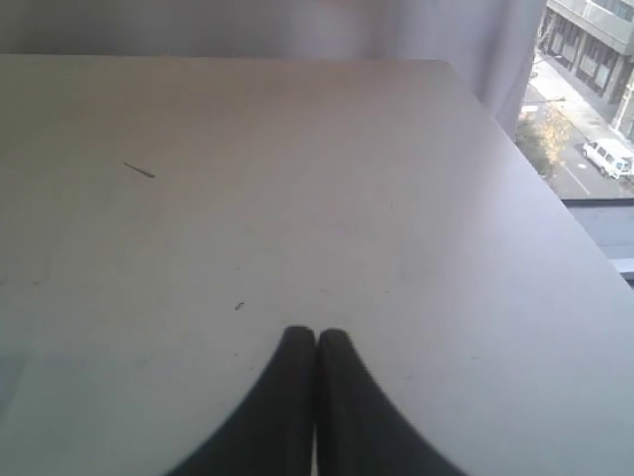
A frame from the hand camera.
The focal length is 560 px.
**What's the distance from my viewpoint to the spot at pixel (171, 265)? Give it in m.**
~0.374m

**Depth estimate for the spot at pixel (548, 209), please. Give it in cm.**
~44.0cm

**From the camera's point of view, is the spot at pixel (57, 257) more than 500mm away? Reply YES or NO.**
NO

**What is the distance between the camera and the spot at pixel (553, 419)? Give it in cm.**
~29.2cm

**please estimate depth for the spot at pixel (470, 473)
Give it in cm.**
~26.7cm

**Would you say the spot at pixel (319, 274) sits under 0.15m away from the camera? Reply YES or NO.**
NO

